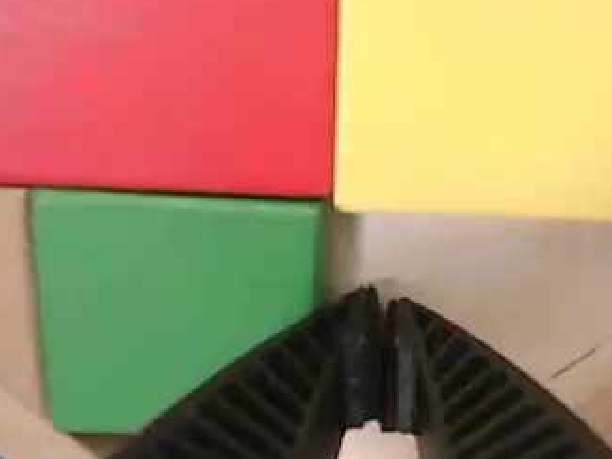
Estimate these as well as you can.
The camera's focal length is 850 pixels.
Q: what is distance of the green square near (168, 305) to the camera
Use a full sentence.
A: Along the camera's viewing axis, the green square near (168, 305) is 116 mm out.
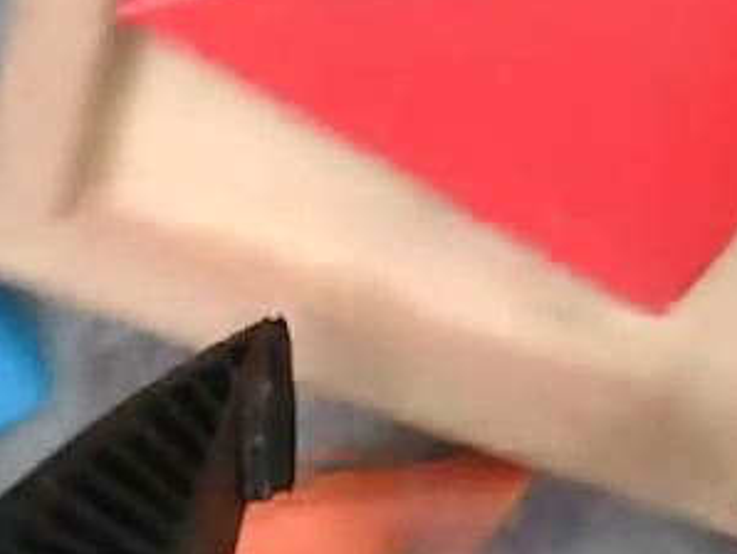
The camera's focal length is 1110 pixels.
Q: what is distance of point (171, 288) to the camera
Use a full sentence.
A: Along the camera's viewing axis, point (171, 288) is 137 mm out.
